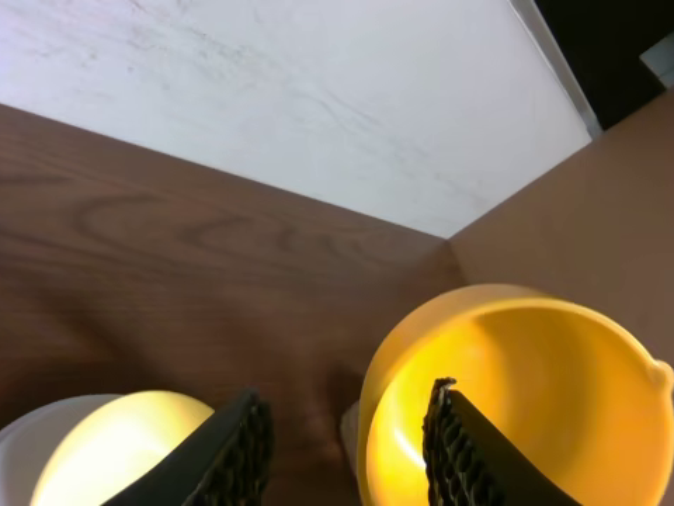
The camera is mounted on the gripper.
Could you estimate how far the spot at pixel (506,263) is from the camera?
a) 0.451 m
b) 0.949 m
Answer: b
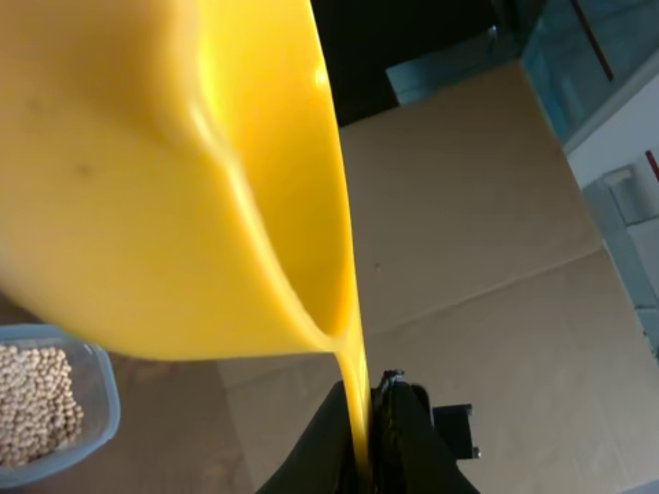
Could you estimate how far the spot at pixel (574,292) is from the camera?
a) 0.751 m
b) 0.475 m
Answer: a
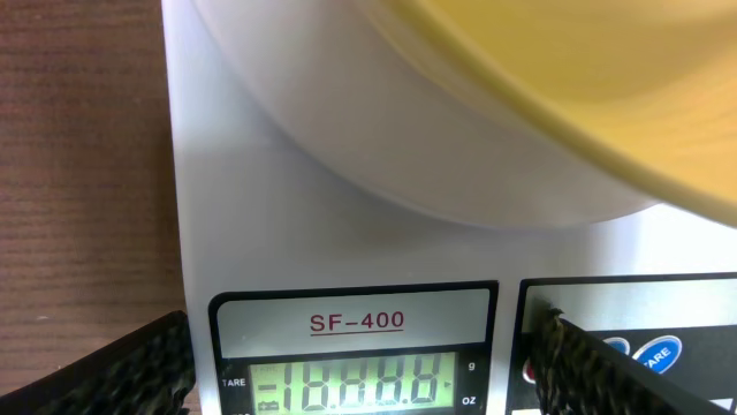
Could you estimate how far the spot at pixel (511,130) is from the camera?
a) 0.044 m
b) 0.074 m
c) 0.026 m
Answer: b
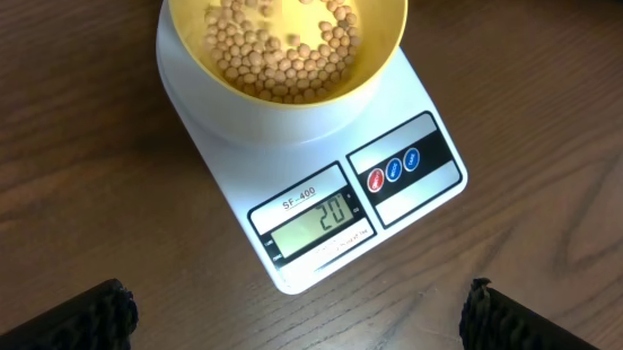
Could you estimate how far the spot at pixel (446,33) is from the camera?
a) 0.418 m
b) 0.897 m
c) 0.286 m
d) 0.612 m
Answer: c
